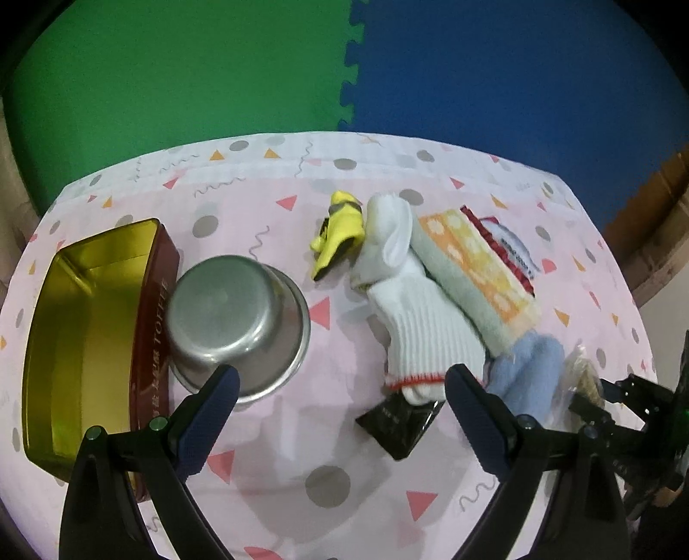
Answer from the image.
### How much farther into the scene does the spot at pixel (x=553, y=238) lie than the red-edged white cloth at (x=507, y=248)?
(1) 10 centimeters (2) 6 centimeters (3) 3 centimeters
1

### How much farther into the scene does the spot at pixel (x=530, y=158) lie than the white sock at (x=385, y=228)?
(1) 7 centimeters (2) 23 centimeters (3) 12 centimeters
2

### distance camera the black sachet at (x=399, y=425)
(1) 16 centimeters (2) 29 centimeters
1

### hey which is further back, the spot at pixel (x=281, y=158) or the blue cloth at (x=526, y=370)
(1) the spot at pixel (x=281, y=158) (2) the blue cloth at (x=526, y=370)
1

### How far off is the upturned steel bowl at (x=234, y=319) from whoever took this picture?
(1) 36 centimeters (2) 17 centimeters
2

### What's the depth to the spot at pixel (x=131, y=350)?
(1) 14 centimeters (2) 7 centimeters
1

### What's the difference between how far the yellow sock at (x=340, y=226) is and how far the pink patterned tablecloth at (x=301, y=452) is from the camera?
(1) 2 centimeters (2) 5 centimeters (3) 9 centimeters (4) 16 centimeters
2

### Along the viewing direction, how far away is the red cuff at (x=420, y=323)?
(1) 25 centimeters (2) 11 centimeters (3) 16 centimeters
3

